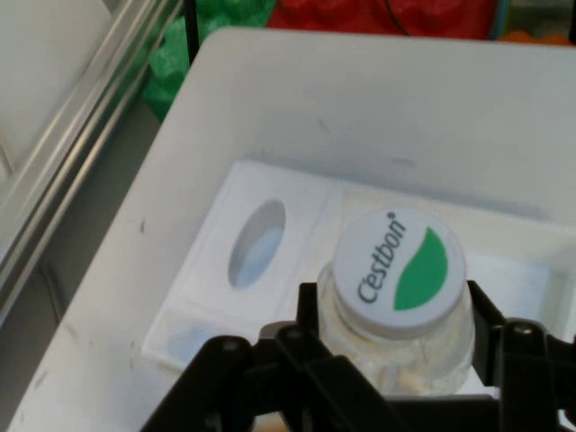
In this image, the depth of the oval cut-out at x=257, y=243 is roughly 0.545 m.
From the viewpoint of this photo, the cap at x=400, y=271 is 0.146 m away.
Pixel x=264, y=181 sits 0.495 m from the camera.
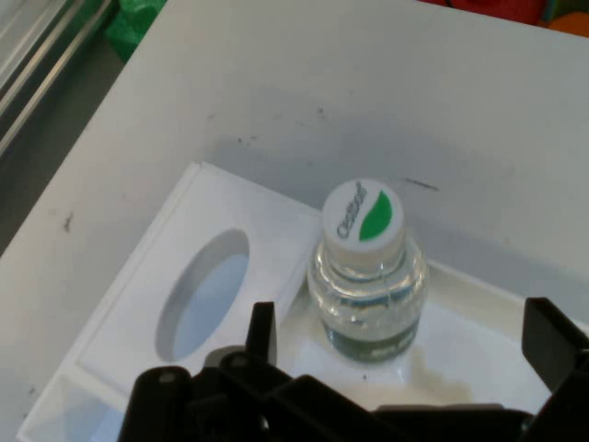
In this image, the depth of the bottle at x=368, y=276 is roughly 0.234 m.
From the viewpoint of this photo, pixel x=145, y=28 is 0.669 m away.
Pixel x=513, y=366 sits 0.360 m from the camera.
